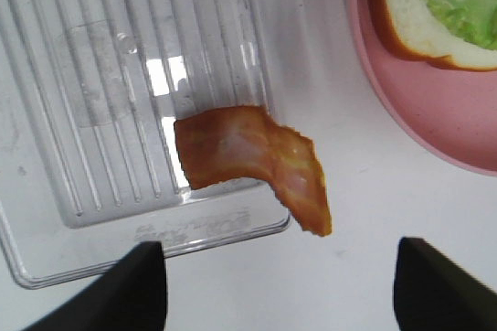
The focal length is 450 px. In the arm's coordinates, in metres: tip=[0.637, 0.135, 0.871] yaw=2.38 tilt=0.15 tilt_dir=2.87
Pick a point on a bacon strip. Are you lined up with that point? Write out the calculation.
Bacon strip: at (254, 159)
Where the gripper would land: (243, 141)
Gap right in the image ≈ 0.005 m
Gap up in the image ≈ -0.010 m
Image right, in the arm's axes = (cos(yaw), sin(yaw)) = (cos(2.38), sin(2.38)) = (-0.724, 0.690)
Image up, in the arm's axes = (-sin(yaw), cos(yaw)) = (-0.690, -0.724)
Move = gap right × image right + gap up × image up = 0.005 × (-0.724, 0.690) + (-0.010) × (-0.690, -0.724) = (0.003, 0.011) m
Goal = tip + move = (0.637, 0.135) + (0.003, 0.011) = (0.640, 0.146) m
Distance to move = √(0.003² + 0.011²) = 0.011 m
Lined up (within 0.02 m)? 0.011 < 0.02, so yes
